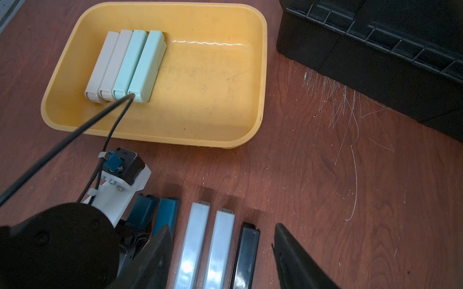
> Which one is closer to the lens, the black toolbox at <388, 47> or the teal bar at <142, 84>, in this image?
black toolbox
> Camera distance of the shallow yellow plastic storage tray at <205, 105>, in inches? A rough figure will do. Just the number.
12
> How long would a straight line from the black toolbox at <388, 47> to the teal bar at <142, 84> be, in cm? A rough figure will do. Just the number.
38
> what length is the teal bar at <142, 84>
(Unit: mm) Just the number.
145
